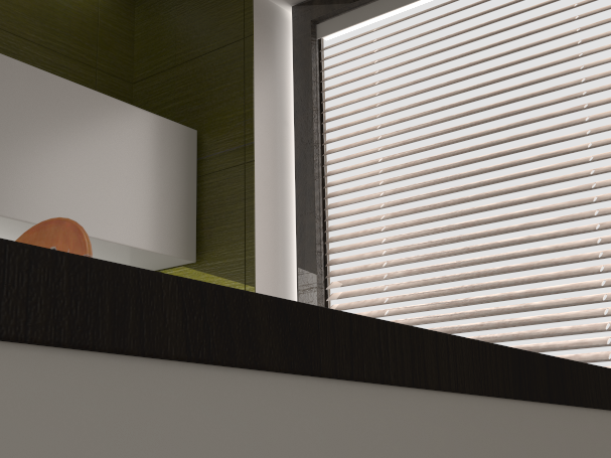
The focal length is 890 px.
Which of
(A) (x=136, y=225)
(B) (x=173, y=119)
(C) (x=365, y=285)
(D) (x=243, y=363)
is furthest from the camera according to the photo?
(C) (x=365, y=285)

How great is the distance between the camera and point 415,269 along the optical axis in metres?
2.52

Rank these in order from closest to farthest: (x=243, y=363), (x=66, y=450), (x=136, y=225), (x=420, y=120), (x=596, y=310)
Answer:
(x=66, y=450) < (x=243, y=363) < (x=596, y=310) < (x=136, y=225) < (x=420, y=120)

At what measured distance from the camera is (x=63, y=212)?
236 centimetres

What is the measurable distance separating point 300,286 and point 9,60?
41.1 inches

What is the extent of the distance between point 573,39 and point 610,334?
14.0 ft

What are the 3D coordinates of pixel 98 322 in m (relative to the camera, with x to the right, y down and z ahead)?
(-0.12, 0.05, 0.50)

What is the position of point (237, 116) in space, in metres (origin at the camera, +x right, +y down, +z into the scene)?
(-0.21, -0.35, 2.77)

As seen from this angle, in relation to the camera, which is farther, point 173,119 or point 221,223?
point 173,119

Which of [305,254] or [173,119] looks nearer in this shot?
[305,254]

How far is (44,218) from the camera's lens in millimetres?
2307

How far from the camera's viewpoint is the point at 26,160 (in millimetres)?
2296

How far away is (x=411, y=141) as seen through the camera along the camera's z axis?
2.59 m

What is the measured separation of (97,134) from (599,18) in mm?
12182

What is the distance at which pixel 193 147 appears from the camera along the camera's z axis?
9.26 feet

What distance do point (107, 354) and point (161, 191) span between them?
2192mm

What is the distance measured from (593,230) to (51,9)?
1.82 meters

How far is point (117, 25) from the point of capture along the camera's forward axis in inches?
123

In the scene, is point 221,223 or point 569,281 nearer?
point 221,223

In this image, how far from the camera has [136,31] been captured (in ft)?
10.4

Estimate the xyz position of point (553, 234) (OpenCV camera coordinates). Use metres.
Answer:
(0.62, 0.01, 2.28)

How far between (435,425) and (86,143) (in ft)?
6.14

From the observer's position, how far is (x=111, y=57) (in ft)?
10.1
